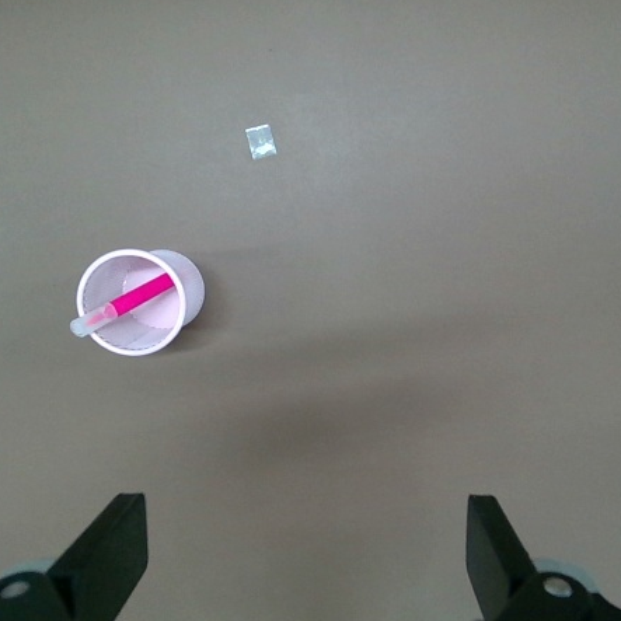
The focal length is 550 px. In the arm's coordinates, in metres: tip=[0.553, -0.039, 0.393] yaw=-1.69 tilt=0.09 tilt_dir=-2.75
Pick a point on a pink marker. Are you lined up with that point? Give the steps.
Pink marker: pixel (119, 306)
Where the gripper would land: (317, 299)
Offset right in the image ≈ -0.166 m
Offset up in the image ≈ 0.013 m
Image right, in the arm's axes = (cos(yaw), sin(yaw)) = (cos(-1.69), sin(-1.69)) = (-0.119, -0.993)
Image up, in the arm's axes = (-sin(yaw), cos(yaw)) = (0.993, -0.119)
Move = offset right * image right + offset up * image up = -0.166 * (-0.119, -0.993) + 0.013 * (0.993, -0.119) = (0.033, 0.163) m
Goal = tip + move = (0.553, -0.039) + (0.033, 0.163) = (0.586, 0.124) m
Length of the move = sqrt(0.033^2 + 0.163^2) = 0.166 m
Lined up (within 0.02 m)? 0.166 >= 0.02, so no
